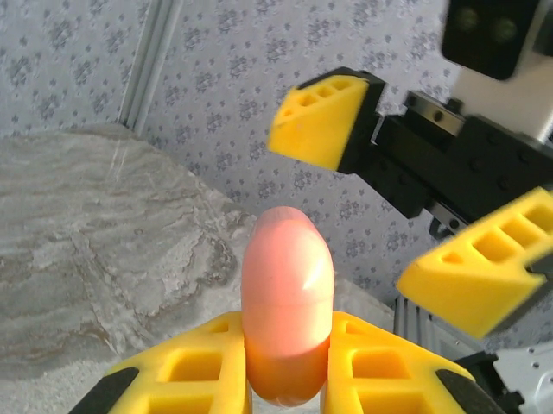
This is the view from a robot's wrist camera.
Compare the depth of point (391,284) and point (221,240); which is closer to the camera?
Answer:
Point (221,240) is closer to the camera.
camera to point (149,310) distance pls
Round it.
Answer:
About 41 cm.
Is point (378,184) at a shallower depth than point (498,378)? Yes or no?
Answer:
yes
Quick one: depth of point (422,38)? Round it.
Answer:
Approximately 57 cm.
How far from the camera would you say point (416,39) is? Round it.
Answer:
Roughly 57 cm from the viewpoint.
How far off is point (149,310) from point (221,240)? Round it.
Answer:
Straight line: 20 cm.
